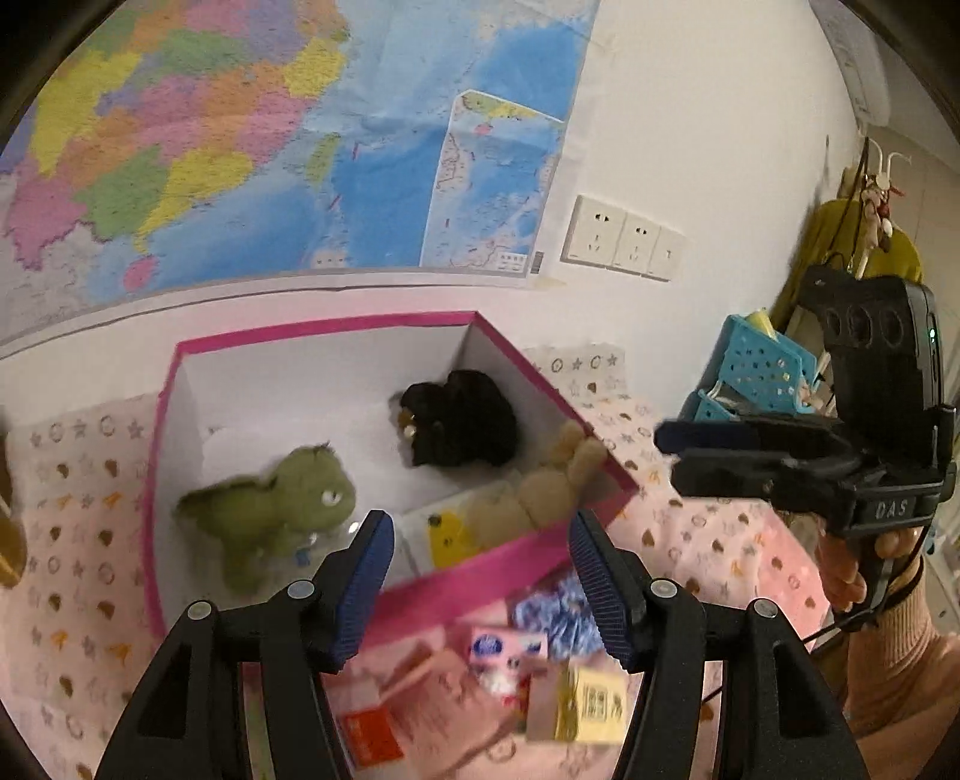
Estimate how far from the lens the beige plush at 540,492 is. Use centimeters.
About 25.6 cm.
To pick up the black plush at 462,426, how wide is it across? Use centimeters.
About 9.7 cm.
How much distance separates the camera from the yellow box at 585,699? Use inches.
About 6.5 in.
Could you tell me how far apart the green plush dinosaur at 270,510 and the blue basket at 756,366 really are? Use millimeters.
About 918 mm.
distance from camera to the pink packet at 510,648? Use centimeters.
About 20.1 cm.
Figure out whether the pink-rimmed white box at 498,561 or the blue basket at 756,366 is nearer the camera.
The pink-rimmed white box.
